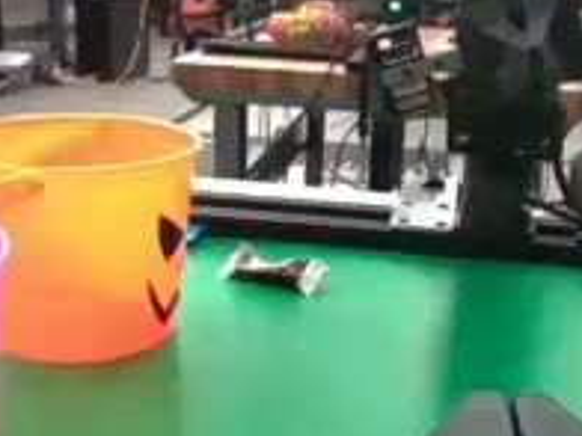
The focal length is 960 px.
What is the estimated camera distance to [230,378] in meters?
0.544

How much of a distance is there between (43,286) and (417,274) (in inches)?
11.31

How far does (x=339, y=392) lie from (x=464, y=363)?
8.5cm

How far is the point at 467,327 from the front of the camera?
0.610 meters

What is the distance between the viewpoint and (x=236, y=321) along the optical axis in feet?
2.030

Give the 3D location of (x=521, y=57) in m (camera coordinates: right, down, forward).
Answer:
(0.143, -0.099, 0.589)

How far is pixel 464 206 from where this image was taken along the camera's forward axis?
75.2 cm

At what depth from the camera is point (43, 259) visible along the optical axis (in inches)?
20.42

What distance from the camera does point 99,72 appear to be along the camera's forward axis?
547.6cm

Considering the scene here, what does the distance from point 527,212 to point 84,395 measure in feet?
1.249

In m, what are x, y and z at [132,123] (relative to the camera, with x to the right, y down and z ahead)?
(-0.097, -0.059, 0.632)

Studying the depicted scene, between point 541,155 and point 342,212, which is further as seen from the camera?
point 342,212

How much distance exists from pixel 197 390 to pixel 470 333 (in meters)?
0.183

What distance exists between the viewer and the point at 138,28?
17.748ft

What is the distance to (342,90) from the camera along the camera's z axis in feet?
5.754

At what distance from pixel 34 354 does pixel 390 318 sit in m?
0.219

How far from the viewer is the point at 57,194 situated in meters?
0.507

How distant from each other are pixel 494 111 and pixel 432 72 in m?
0.136

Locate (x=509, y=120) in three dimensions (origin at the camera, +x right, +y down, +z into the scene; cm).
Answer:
(16.7, -7.4, 72.2)
